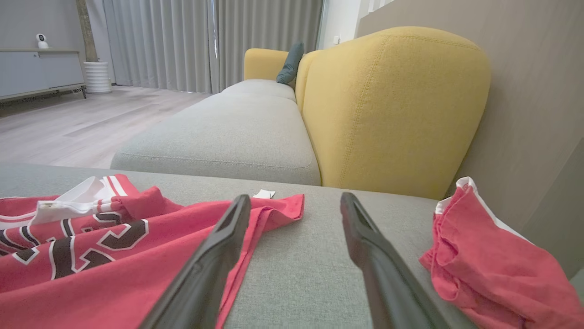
(1) Under 300 mm from the camera, the point at (391, 135)? (yes/no)
Solution: no
(2) distance camera the point at (496, 271)
Solution: about 227 mm
(3) How much greater is the camera distance to the point at (83, 17) than to the point at (320, 200)?
Solution: about 2091 mm
(4) From the camera, how far is the point at (77, 72)?
Solution: about 2323 mm
(5) Depth to the point at (268, 297), please.
Solution: about 203 mm
(6) please estimate depth for the point at (209, 317)
Solution: about 66 mm
(7) Any idea how far the point at (320, 200) is from the point at (496, 271)?
Solution: about 232 mm
